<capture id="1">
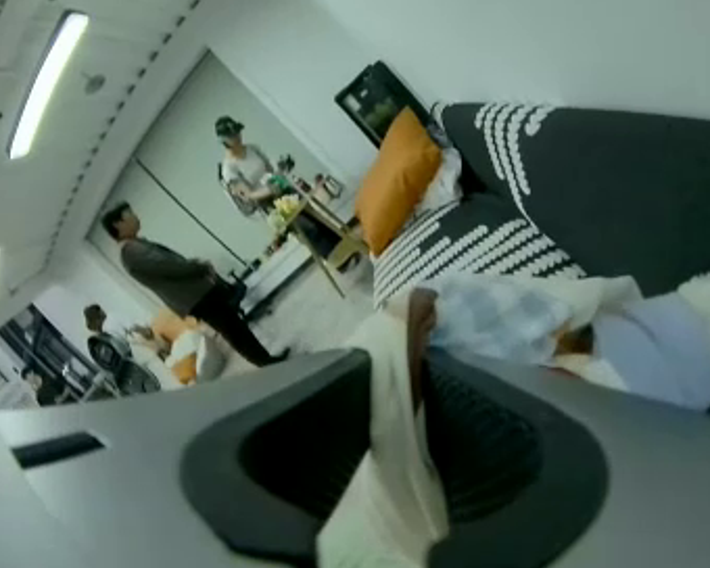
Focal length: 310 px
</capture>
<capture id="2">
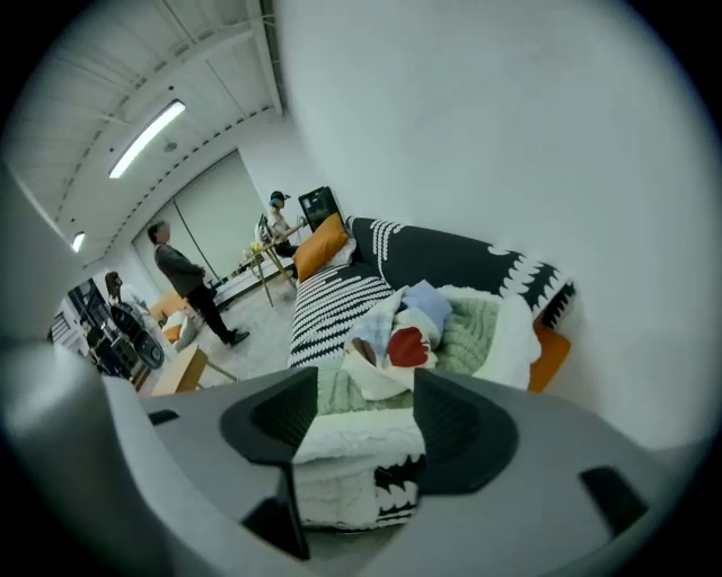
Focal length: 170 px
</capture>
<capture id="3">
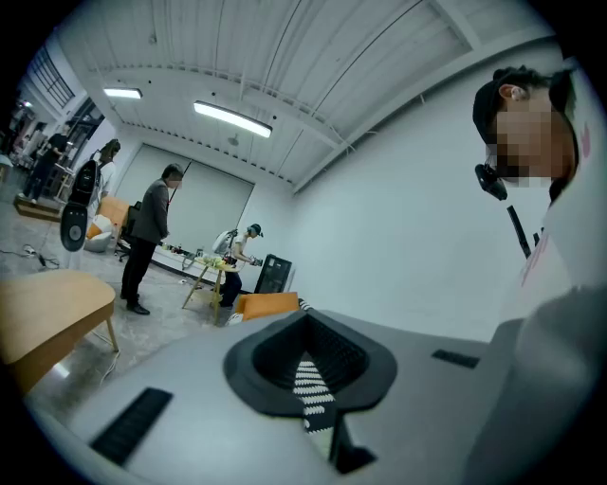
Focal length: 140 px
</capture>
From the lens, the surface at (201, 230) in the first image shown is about 3.3 m away.
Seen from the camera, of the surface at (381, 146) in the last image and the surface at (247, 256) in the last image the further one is the surface at (247, 256) in the last image.
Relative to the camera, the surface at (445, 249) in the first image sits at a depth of 0.8 m.
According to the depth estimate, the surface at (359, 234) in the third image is 1.0 m from the camera.
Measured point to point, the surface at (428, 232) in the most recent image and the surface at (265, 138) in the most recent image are 2.4 m apart.
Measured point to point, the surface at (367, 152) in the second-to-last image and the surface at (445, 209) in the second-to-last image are 0.5 m apart.
